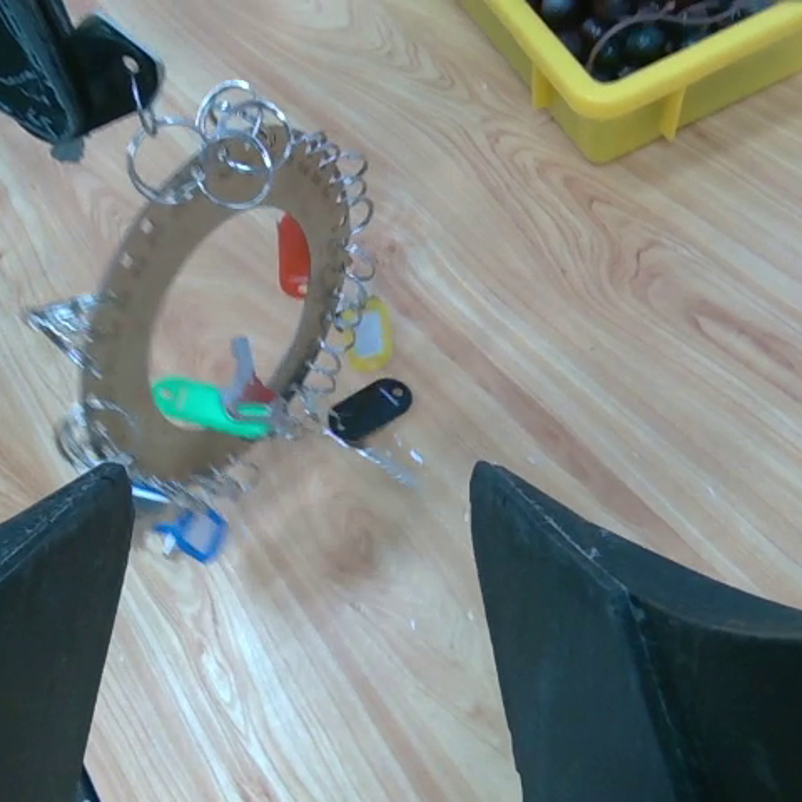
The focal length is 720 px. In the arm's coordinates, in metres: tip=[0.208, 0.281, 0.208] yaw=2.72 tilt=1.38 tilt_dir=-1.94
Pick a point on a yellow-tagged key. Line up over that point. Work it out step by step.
Yellow-tagged key: pixel (370, 351)
Spot straight below the gripper: (406, 640)
Error right in the picture ≈ -0.008 m
Error up in the picture ≈ 0.144 m
Picture right, in the arm's axes = (cos(yaw), sin(yaw)) = (cos(2.72), sin(2.72)) = (-0.912, 0.409)
Picture up, in the arm's axes = (-sin(yaw), cos(yaw)) = (-0.409, -0.912)
Move = error right × picture right + error up × picture up = -0.008 × (-0.912, 0.409) + 0.144 × (-0.409, -0.912) = (-0.052, -0.135) m
New position = tip + move = (0.208, 0.281) + (-0.052, -0.135) = (0.156, 0.146) m
Distance to move = √((-0.052)² + (-0.135)²) = 0.145 m
Lined up before the move (within 0.02 m)? 0.145 ≥ 0.02, so no
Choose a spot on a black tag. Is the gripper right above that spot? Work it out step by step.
Black tag: pixel (380, 401)
Spot straight below the gripper: (406, 640)
Error right in the picture ≈ -0.004 m
Error up in the picture ≈ 0.113 m
Picture right, in the arm's axes = (cos(yaw), sin(yaw)) = (cos(2.72), sin(2.72)) = (-0.912, 0.409)
Picture up, in the arm's axes = (-sin(yaw), cos(yaw)) = (-0.409, -0.912)
Move = error right × picture right + error up × picture up = -0.004 × (-0.912, 0.409) + 0.113 × (-0.409, -0.912) = (-0.043, -0.105) m
New position = tip + move = (0.208, 0.281) + (-0.043, -0.105) = (0.165, 0.176) m
Distance to move = √((-0.043)² + (-0.105)²) = 0.113 m
Lined up (within 0.02 m)? 0.113 ≥ 0.02, so no
